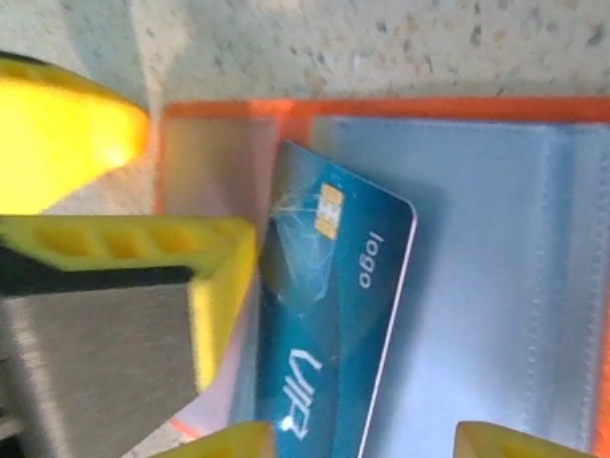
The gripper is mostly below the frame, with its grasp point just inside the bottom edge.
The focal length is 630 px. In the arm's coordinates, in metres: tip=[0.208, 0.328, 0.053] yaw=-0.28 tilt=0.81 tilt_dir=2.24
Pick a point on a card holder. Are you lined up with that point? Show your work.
Card holder: at (562, 246)
Where the gripper would land if lowered vertically: (497, 390)
Gap right in the picture ≈ 0.013 m
Gap up in the picture ≈ 0.029 m
Picture right, in the arm's axes = (cos(yaw), sin(yaw)) = (cos(-0.28), sin(-0.28)) = (0.961, -0.276)
Picture up, in the arm's axes = (-sin(yaw), cos(yaw)) = (0.276, 0.961)
Move = gap right · picture right + gap up · picture up = 0.013 · (0.961, -0.276) + 0.029 · (0.276, 0.961) = (0.020, 0.024) m
New position = tip + move = (0.208, 0.328) + (0.020, 0.024) = (0.228, 0.352) m
Length of the move = √(0.020² + 0.024²) = 0.031 m
Lined up (within 0.02 m)? 0.031 ≥ 0.02, so no
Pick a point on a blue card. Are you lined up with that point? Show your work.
Blue card: at (339, 343)
Where the gripper would land if lowered vertically: (497, 390)
Gap right in the picture ≈ -0.037 m
Gap up in the picture ≈ 0.006 m
Picture right, in the arm's axes = (cos(yaw), sin(yaw)) = (cos(-0.28), sin(-0.28)) = (0.961, -0.276)
Picture up, in the arm's axes = (-sin(yaw), cos(yaw)) = (0.276, 0.961)
Move = gap right · picture right + gap up · picture up = -0.037 · (0.961, -0.276) + 0.006 · (0.276, 0.961) = (-0.034, 0.016) m
New position = tip + move = (0.208, 0.328) + (-0.034, 0.016) = (0.174, 0.344) m
Length of the move = √((-0.034)² + 0.016²) = 0.038 m
Lined up (within 0.02 m)? 0.038 ≥ 0.02, so no
